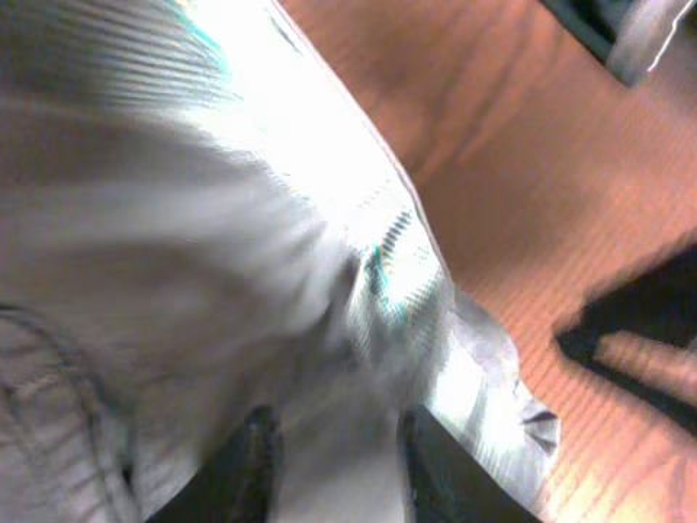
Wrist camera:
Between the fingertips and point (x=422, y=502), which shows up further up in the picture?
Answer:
The fingertips.
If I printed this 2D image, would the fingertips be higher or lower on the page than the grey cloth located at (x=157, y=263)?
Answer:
Lower.
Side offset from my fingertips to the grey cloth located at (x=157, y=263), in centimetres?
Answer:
Left: 8.0 cm.
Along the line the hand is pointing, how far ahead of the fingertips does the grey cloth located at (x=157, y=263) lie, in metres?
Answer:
0.114 m.
